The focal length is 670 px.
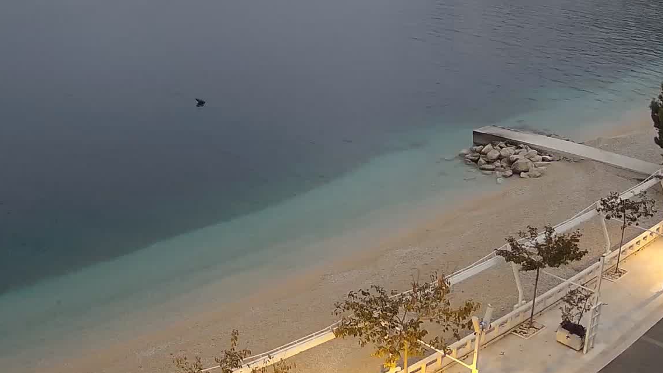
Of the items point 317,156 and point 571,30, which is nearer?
point 317,156

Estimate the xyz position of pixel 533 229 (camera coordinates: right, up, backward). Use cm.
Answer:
(416, -88, -1380)

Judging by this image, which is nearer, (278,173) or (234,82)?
(278,173)

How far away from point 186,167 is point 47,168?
5.85 meters

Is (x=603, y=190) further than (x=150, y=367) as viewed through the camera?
Yes

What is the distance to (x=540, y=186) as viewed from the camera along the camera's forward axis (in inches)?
872

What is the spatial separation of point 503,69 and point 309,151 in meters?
19.4

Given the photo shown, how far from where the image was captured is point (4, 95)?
1636 inches

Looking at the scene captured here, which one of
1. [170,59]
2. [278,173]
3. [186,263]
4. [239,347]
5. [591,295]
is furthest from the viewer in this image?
[170,59]

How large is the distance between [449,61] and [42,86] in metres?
27.0

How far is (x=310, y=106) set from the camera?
3725 centimetres

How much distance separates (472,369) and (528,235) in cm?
839

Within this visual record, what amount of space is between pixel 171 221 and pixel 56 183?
22.2ft

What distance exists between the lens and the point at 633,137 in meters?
26.7

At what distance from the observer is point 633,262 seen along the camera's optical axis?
1409cm

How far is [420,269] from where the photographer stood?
17359mm

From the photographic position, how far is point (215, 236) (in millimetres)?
21553

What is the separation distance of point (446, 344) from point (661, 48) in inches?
1666

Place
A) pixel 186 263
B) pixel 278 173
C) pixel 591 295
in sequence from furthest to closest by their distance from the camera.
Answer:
pixel 278 173
pixel 186 263
pixel 591 295

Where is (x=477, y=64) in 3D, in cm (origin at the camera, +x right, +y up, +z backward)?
(1006, 843, -4561)

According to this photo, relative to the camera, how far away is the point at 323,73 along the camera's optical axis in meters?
45.2

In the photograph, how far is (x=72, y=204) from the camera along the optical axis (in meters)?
24.8

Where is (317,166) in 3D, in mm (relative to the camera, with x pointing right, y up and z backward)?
(-571, 857, -27761)
